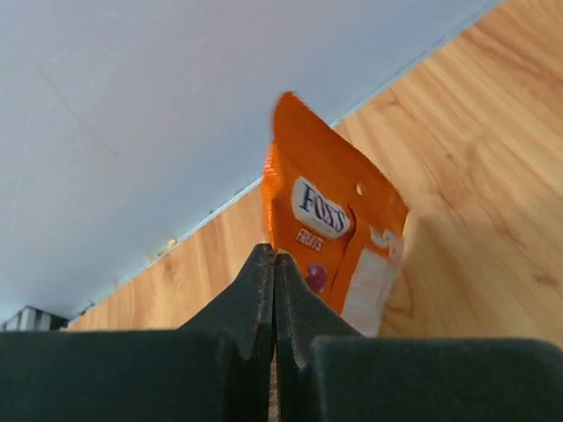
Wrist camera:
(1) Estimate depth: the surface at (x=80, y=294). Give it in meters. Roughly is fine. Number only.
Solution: 0.52
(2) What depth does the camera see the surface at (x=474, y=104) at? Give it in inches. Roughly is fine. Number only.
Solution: 11
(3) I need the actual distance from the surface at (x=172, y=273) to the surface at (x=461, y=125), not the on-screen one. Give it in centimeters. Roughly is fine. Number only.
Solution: 25
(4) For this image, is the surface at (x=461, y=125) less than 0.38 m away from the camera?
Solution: yes
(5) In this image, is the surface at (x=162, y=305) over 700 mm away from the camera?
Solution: no
